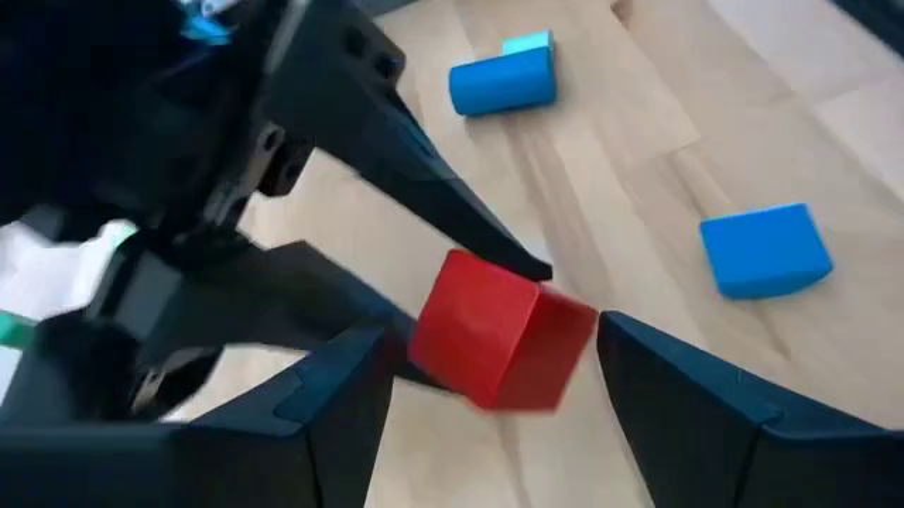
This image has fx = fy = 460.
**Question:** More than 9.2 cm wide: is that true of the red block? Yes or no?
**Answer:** No

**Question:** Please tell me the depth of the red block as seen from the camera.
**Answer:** Approx. 9 cm

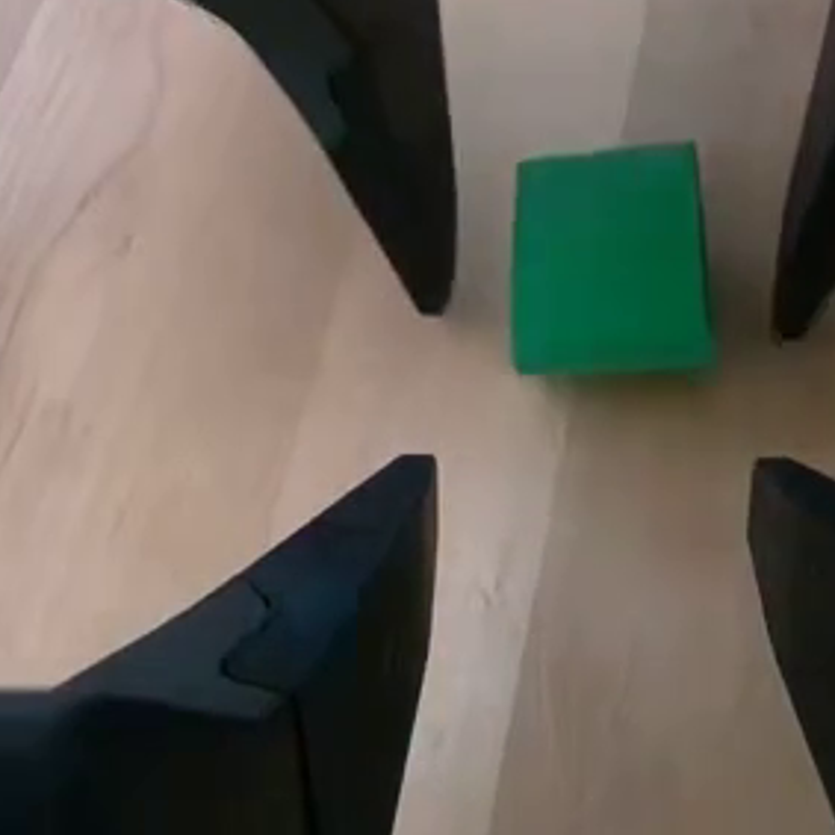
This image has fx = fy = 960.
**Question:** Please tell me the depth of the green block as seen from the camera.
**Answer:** Approx. 14 cm

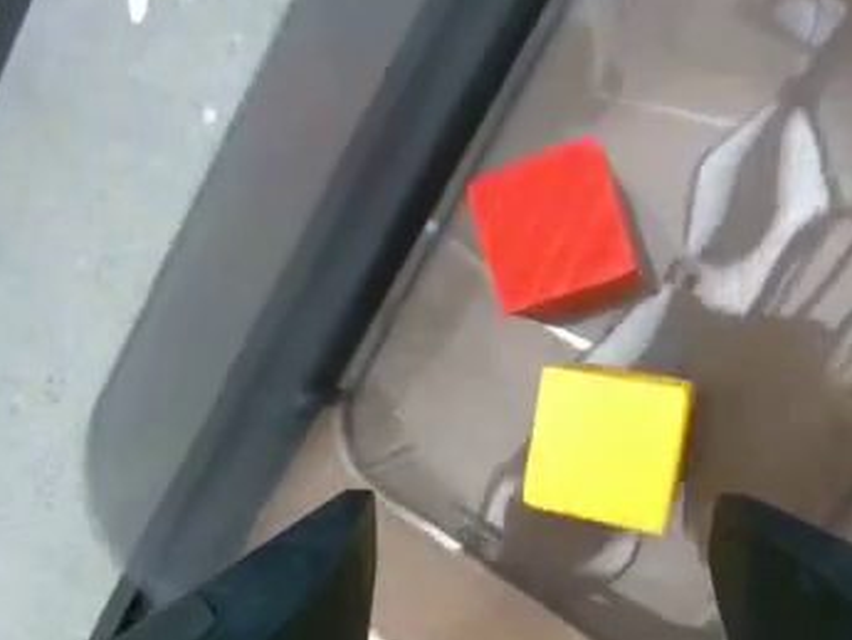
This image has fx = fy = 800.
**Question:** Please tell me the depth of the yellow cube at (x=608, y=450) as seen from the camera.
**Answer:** Approx. 16 cm

